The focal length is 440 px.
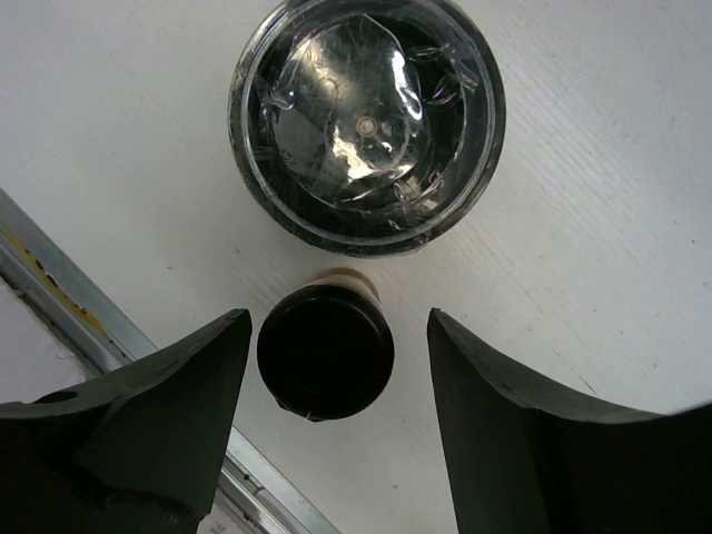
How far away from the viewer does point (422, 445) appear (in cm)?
23.7

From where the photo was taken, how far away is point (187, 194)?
22.9 cm

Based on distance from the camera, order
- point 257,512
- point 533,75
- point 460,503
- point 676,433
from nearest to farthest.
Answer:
point 676,433
point 460,503
point 533,75
point 257,512

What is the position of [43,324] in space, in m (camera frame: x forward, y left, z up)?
(0.235, 0.171, -0.028)

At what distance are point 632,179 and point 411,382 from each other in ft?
0.514

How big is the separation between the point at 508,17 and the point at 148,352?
26.0 centimetres

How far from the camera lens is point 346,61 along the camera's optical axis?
9.5 centimetres

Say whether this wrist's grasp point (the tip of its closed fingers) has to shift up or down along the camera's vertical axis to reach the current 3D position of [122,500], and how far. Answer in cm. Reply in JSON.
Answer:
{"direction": "down", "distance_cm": 2.1}

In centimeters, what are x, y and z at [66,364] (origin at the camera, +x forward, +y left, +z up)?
(23.5, 15.8, -4.9)

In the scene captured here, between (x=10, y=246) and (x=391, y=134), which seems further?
(x=10, y=246)

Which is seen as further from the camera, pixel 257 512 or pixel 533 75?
pixel 257 512

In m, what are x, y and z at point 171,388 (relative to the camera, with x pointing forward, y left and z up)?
(0.089, 0.038, -0.024)

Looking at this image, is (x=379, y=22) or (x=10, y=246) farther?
(x=10, y=246)

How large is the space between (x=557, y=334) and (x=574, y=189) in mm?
76

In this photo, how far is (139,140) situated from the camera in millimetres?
227

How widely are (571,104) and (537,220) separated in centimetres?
6.2

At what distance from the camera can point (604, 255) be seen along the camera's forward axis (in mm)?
227

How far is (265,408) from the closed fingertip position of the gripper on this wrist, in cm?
11.3

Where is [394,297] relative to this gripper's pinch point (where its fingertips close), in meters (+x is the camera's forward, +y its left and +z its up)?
(0.081, -0.026, 0.004)

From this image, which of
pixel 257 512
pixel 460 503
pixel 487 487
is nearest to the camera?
pixel 487 487

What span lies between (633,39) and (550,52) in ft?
0.139

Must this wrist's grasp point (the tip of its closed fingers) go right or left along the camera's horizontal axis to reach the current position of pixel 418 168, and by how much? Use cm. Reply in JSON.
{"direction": "right", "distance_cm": 2.0}

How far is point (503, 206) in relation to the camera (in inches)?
8.91

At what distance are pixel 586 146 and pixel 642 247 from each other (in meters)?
0.061

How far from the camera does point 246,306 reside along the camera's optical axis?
23.3cm

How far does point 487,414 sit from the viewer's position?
0.281 ft

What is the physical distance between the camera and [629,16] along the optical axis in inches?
8.57
